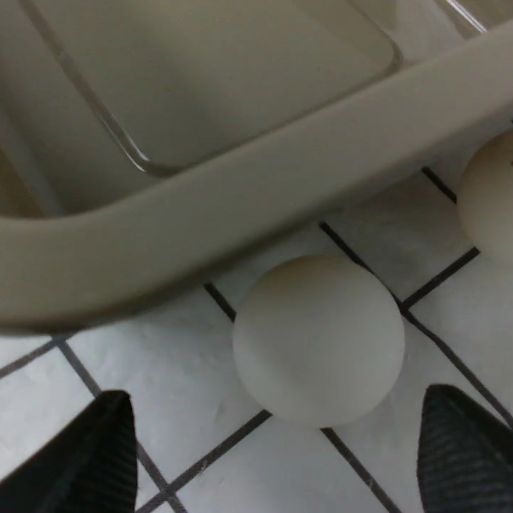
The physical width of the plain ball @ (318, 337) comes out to 4.0 cm.
